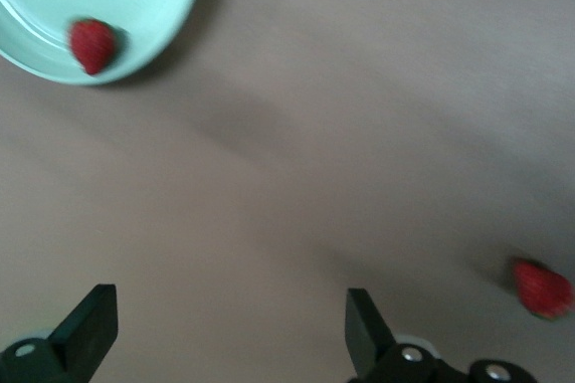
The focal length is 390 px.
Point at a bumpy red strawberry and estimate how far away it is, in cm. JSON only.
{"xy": [545, 291], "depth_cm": 24.7}
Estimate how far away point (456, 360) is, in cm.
30.3
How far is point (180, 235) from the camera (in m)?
0.322
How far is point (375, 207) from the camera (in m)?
0.276
